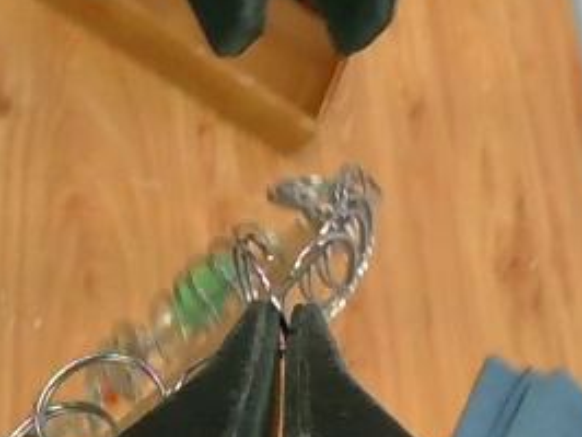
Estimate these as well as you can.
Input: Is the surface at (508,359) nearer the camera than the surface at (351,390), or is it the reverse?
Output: the surface at (351,390)
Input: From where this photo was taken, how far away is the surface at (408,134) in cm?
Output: approx. 72.5 cm
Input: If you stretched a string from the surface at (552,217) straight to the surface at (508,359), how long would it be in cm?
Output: approx. 15.9 cm
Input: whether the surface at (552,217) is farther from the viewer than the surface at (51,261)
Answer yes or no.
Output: yes
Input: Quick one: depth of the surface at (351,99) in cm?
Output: approx. 70.6 cm
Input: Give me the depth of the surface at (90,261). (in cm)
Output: approx. 54.7 cm
